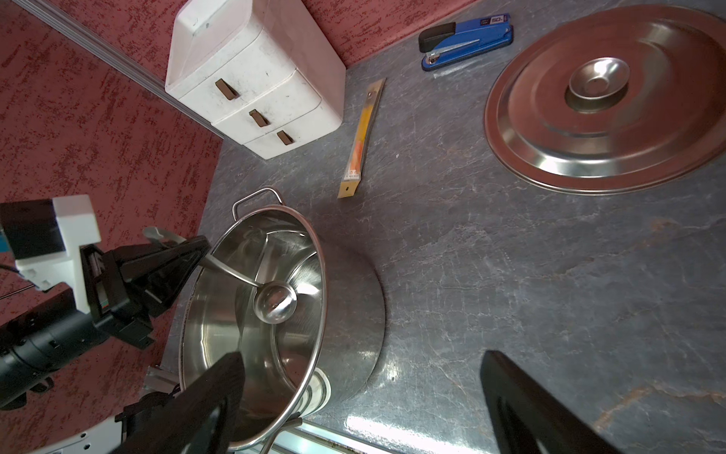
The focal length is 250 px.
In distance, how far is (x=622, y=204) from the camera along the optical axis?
0.29m

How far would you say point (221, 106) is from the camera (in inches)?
21.00

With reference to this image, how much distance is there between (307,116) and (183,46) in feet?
0.99

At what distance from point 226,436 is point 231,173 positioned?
0.80 m

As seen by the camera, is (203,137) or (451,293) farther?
(203,137)

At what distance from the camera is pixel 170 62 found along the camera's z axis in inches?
20.53

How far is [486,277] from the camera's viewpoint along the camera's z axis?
1.118ft

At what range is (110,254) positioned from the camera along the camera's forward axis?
250mm

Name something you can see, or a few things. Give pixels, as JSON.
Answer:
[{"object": "metal ladle", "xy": [275, 302]}]

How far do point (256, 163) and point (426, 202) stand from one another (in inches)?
20.68

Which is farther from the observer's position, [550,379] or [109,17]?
[109,17]

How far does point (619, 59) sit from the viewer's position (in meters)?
0.32

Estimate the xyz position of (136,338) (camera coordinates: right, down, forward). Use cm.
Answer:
(-21.0, 10.1, 23.9)

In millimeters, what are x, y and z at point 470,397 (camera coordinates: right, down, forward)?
(137, 198, 310)

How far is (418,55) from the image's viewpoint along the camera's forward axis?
53.1 centimetres

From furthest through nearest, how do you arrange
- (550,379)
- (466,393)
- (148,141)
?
(148,141) → (466,393) → (550,379)

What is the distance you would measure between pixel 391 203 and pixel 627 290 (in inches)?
12.15

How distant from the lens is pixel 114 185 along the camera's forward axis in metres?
0.66
